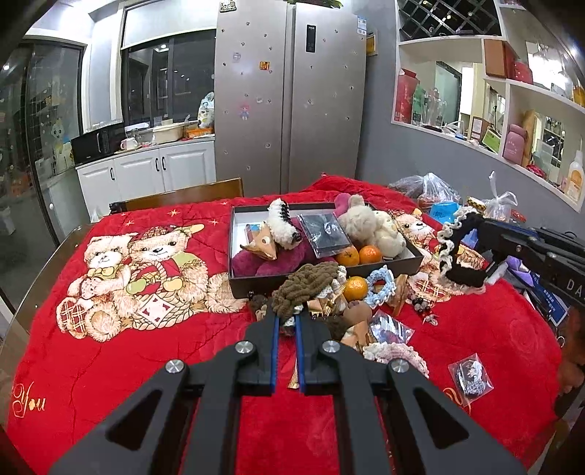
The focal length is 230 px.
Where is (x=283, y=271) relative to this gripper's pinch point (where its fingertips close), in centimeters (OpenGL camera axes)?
(-0.4, 0.0, -15.8)

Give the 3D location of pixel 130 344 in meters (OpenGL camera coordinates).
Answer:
(-0.200, -0.127, -0.215)

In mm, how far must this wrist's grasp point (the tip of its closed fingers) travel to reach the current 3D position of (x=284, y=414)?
136

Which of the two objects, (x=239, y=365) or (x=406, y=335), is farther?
(x=406, y=335)

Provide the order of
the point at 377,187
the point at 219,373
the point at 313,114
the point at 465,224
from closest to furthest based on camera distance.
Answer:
the point at 219,373
the point at 465,224
the point at 377,187
the point at 313,114

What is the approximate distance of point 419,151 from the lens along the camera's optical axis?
888mm

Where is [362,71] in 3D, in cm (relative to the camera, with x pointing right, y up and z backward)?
(46.1, 105.9, -102.0)

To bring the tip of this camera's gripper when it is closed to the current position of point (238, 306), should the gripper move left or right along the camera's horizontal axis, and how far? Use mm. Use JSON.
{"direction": "left", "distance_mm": 65}

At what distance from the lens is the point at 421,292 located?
311mm

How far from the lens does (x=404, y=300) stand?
0.285 meters

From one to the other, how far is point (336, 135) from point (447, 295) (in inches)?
47.58

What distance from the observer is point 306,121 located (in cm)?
116.9

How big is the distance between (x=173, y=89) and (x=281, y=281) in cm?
216.6

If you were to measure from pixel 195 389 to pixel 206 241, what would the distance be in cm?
37.2

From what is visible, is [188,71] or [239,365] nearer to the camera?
[239,365]

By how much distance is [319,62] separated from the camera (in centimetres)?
96.1

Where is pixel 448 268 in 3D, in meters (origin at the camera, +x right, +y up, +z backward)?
(0.108, -0.016, -0.122)

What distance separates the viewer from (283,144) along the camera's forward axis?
1227mm

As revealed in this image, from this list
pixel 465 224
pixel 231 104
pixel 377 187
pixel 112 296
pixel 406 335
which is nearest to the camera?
pixel 465 224

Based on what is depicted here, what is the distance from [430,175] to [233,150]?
1024mm

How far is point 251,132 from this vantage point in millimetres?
1151

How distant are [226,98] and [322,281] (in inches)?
48.91

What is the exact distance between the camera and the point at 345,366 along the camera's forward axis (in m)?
0.068

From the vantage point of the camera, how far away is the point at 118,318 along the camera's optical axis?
24.1cm

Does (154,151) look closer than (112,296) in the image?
No

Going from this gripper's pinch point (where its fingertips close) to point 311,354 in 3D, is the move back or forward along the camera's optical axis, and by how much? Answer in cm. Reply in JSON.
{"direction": "back", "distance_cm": 5.1}

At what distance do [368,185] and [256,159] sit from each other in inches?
31.67
